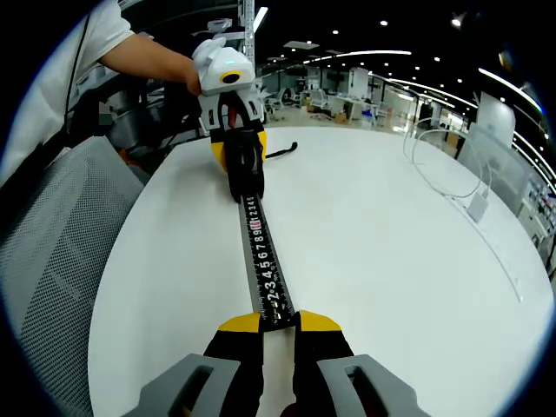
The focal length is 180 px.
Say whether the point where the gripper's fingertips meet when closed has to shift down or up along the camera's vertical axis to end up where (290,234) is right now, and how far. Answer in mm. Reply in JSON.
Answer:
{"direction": "up", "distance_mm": 47}

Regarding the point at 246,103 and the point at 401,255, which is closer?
the point at 401,255

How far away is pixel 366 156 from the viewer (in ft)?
1.18

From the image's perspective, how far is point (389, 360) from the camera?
90mm

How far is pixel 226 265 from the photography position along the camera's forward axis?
0.523 feet

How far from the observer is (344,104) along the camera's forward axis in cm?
365.4

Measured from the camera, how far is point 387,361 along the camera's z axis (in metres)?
0.09

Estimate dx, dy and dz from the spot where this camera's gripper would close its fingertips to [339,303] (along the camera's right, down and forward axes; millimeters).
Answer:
(43, 5, 6)

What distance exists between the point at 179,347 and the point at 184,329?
0.63 inches

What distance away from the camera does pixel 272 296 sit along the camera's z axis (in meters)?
0.12

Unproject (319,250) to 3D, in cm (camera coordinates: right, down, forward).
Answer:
(3.7, 2.9, 17.3)

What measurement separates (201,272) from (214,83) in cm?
23.1

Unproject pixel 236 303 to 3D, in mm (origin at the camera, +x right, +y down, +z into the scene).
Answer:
(-35, 65, 132)

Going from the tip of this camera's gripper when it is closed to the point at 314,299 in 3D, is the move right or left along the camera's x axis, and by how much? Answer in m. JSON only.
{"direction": "right", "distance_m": 0.022}

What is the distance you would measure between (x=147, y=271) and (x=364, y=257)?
22.1 centimetres

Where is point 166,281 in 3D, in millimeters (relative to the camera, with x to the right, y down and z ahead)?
(-108, 57, 142)

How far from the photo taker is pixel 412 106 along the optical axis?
357.9cm

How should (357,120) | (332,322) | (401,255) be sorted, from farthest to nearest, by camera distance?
(357,120) > (401,255) > (332,322)

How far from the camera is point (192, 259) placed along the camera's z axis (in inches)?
6.41

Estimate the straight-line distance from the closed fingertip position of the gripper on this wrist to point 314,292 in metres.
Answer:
0.03

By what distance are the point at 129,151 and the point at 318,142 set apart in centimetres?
117.4

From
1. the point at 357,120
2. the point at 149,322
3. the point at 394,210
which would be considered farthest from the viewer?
the point at 357,120

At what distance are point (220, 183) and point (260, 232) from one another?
139mm

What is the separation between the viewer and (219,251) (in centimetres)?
17.1

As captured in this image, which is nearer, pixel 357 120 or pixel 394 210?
pixel 394 210

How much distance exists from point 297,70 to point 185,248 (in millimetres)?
5901

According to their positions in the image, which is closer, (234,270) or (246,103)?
(234,270)
